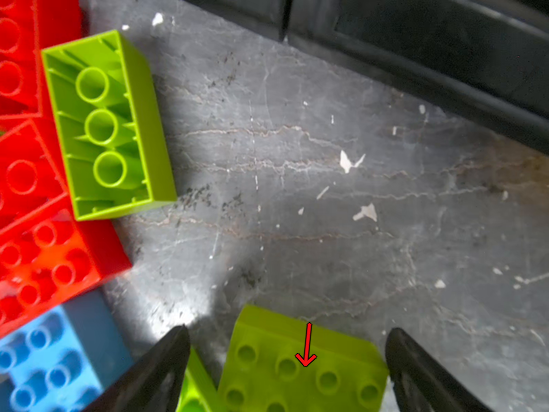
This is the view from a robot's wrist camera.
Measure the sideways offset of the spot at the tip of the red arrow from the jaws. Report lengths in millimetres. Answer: right: 7 mm
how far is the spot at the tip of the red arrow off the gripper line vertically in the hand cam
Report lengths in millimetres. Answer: down: 4 mm
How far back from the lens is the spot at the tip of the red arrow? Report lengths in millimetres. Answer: 89 mm
